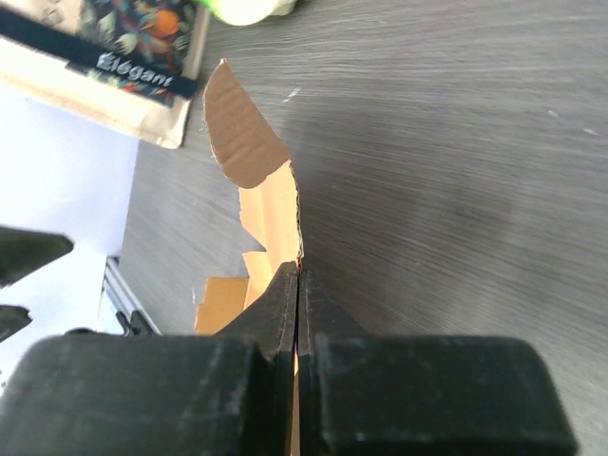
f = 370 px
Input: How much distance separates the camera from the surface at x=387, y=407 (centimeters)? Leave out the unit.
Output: 3.1
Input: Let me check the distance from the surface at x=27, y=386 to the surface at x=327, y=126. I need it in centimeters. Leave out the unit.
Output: 32.0
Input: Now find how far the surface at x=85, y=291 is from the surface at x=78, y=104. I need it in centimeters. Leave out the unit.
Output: 47.5
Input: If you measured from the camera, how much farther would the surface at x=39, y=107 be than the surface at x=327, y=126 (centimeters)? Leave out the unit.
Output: 30.2
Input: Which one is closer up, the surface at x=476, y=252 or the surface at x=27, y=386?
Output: surface at x=27, y=386
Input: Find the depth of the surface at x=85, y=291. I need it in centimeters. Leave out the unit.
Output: 79.3
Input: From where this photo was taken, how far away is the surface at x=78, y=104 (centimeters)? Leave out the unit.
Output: 46.8
